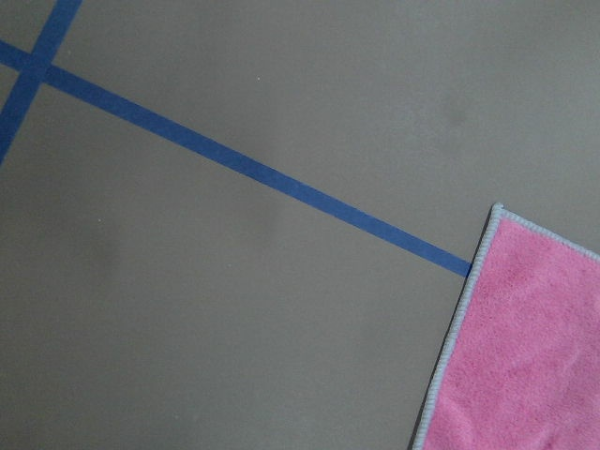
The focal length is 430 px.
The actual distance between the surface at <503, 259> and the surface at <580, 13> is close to 0.18 m.
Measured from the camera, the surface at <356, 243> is 0.26 m away.
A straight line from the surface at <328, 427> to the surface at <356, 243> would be 0.11 m long.
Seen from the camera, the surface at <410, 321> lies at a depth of 0.27 m.
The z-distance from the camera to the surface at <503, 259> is 0.29 m.
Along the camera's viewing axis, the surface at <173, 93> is 0.23 m out.
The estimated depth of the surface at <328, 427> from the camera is 0.26 m.
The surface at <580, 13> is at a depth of 0.31 m.
